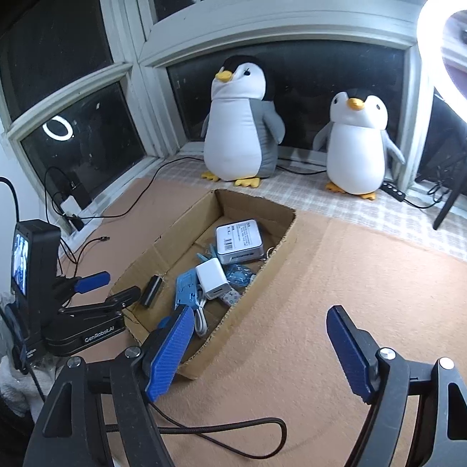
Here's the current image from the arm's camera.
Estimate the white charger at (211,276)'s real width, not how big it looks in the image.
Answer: 3.5 cm
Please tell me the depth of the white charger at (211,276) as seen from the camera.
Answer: 28.7 cm
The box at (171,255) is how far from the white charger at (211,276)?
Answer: 10.2 cm
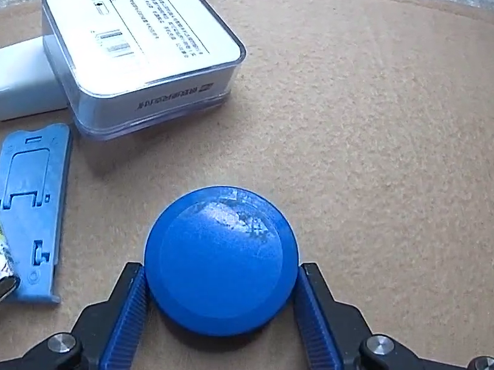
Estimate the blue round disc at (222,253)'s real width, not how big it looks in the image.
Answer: 4.8 cm
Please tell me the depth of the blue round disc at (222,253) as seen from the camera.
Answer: 11.2 cm
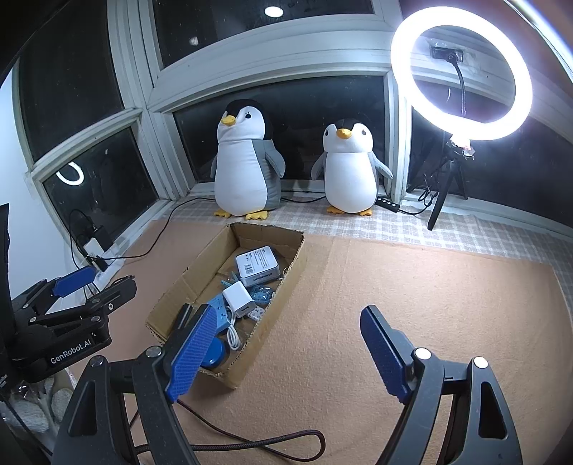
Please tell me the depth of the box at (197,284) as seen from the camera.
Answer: 37.5 cm
